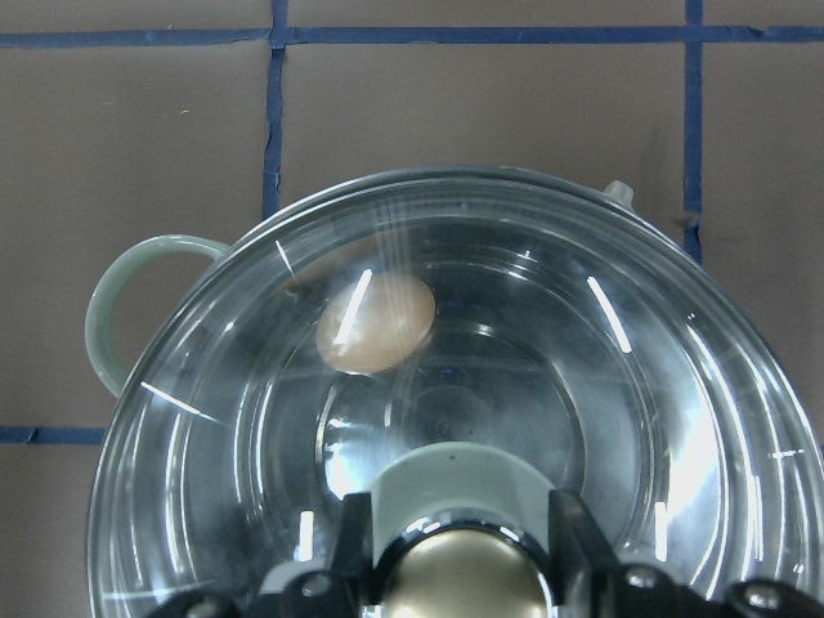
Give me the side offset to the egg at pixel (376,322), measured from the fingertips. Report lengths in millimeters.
Left: 30 mm.
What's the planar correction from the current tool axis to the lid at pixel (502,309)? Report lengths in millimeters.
Right: 28 mm; up: 48 mm.
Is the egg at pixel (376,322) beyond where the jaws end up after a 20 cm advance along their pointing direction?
No.
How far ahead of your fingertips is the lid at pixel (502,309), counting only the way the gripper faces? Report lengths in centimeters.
12 cm.
